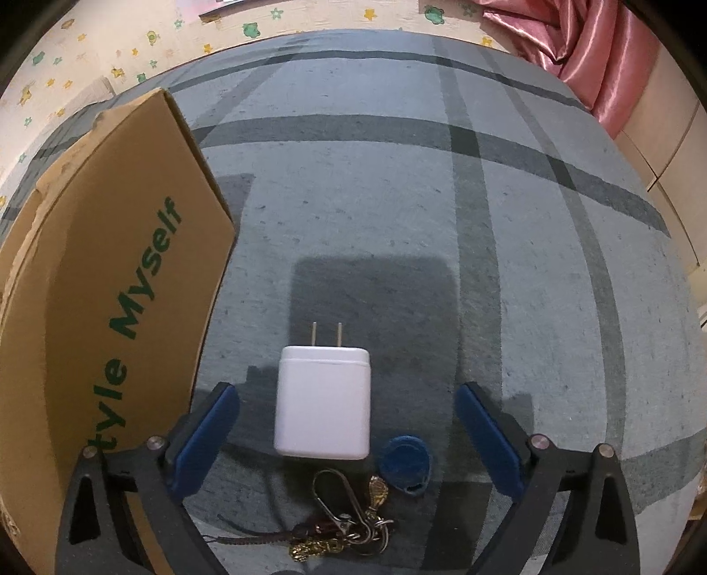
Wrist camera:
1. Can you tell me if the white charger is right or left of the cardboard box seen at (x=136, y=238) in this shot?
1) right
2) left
1)
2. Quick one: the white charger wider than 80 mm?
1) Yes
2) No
2)
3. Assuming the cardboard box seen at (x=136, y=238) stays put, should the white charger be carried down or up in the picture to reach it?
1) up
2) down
1)
